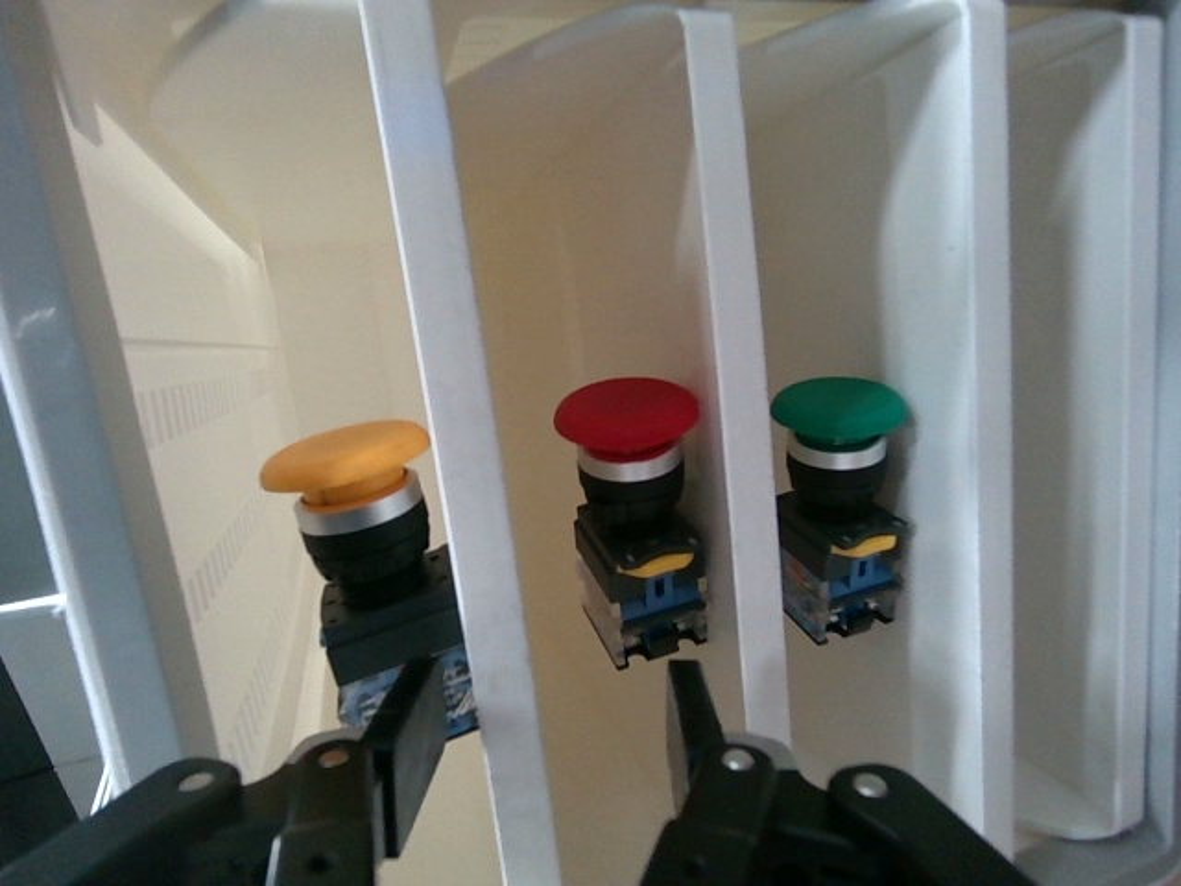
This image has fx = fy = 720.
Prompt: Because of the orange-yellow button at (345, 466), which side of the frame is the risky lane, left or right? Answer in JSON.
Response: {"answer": "left"}

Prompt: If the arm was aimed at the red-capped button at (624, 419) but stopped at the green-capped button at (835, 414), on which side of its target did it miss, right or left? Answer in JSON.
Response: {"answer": "right"}

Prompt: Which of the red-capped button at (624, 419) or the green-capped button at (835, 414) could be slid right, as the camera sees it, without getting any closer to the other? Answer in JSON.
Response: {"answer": "the green-capped button"}

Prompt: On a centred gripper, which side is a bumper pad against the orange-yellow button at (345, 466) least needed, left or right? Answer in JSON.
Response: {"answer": "right"}

